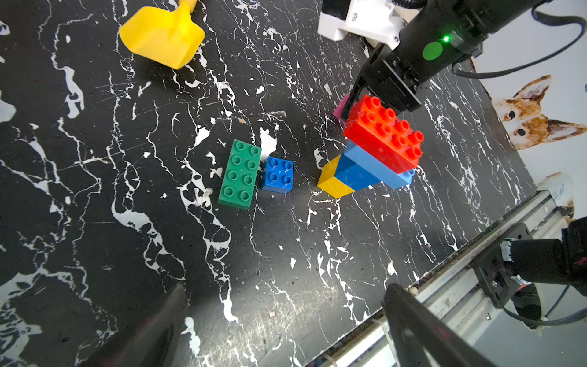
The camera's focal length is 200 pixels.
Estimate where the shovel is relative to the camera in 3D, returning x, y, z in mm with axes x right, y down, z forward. -143, -153, 230
